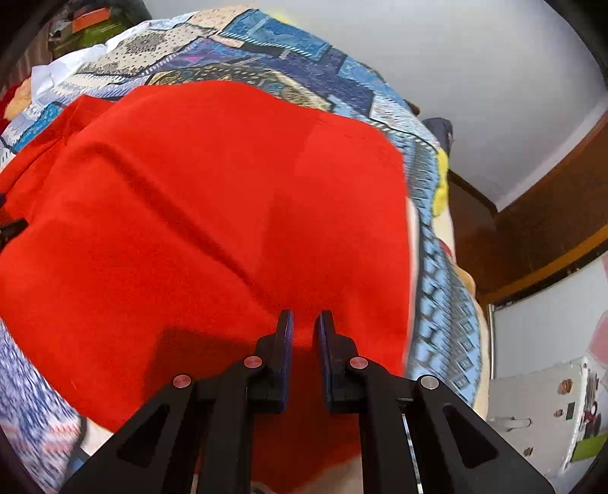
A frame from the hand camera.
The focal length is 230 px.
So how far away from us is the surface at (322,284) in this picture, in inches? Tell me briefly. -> It's roughly 4.7 in from the lens.
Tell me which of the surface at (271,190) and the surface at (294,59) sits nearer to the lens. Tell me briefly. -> It's the surface at (271,190).
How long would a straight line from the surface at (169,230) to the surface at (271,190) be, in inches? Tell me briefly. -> 2.4 in or so.
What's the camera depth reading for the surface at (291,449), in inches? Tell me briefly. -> 3.1 in from the camera.
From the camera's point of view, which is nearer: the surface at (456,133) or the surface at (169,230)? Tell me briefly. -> The surface at (169,230) is nearer the lens.
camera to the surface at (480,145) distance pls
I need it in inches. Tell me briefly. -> 45.6 in.
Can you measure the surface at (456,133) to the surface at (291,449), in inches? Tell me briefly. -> The distance is about 68.1 in.
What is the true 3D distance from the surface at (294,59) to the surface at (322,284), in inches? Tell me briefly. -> roughly 19.4 in
